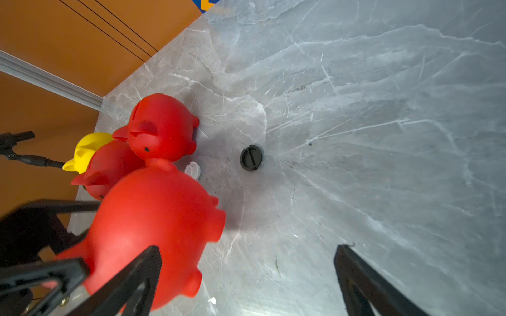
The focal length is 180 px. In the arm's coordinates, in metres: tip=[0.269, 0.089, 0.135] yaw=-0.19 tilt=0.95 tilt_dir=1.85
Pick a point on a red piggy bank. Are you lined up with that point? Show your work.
Red piggy bank: at (157, 133)
Going straight down, the gripper lands at: (309, 240)
Gap right in the image ~ -0.190 m
Gap up in the image ~ 0.135 m
Image right, in the arm's axes = (cos(yaw), sin(yaw)) = (cos(-0.19), sin(-0.19)) = (0.982, -0.189)
Image up, in the arm's axes = (-sin(yaw), cos(yaw)) = (0.189, 0.982)
Move = gap right * image right + gap up * image up = -0.190 * (0.982, -0.189) + 0.135 * (0.189, 0.982) = (-0.161, 0.168) m
Target = tip + move = (0.269, 0.089) + (-0.161, 0.168) = (0.108, 0.257) m
Distance to move = sqrt((-0.161)**2 + 0.168**2) = 0.233 m
Lined up (within 0.02 m)? 0.233 >= 0.02, so no
